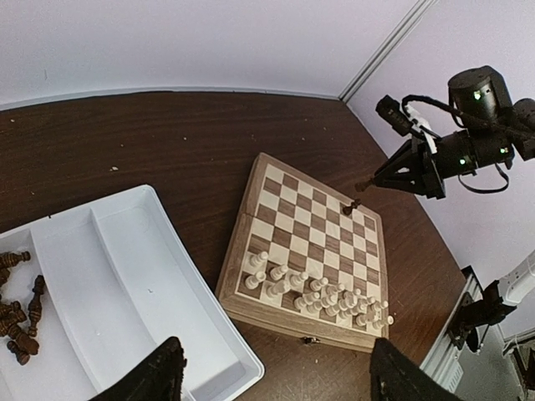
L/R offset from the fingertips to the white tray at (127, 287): left: 0.173 m
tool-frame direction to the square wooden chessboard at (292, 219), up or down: down
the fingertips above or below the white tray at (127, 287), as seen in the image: below
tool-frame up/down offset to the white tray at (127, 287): down: 0.116 m
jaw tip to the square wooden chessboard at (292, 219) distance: 0.353 m
